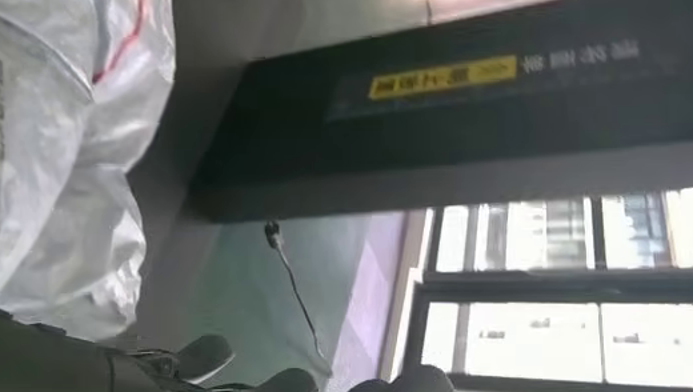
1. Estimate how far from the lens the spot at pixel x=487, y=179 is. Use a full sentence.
The camera's distance to the spot at pixel x=487, y=179 comes out to 32.7 centimeters.
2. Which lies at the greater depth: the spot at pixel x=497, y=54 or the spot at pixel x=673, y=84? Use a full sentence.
Seen from the camera, of the spot at pixel x=497, y=54 and the spot at pixel x=673, y=84 the further one is the spot at pixel x=497, y=54.
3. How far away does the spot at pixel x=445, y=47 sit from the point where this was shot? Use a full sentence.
Seen from the camera, the spot at pixel x=445, y=47 lies at a depth of 40.6 centimeters.
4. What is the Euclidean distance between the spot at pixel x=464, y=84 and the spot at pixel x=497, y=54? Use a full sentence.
The real-world distance between the spot at pixel x=464, y=84 and the spot at pixel x=497, y=54 is approximately 3.2 centimeters.
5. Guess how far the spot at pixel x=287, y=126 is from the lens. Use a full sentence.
The camera sees the spot at pixel x=287, y=126 at a depth of 41.1 centimeters.
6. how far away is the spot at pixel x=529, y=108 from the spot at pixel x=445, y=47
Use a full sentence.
The real-world distance between the spot at pixel x=445, y=47 and the spot at pixel x=529, y=108 is approximately 9.4 centimeters.
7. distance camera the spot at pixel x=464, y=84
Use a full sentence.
By my estimate, the spot at pixel x=464, y=84 is 37.1 centimeters from the camera.
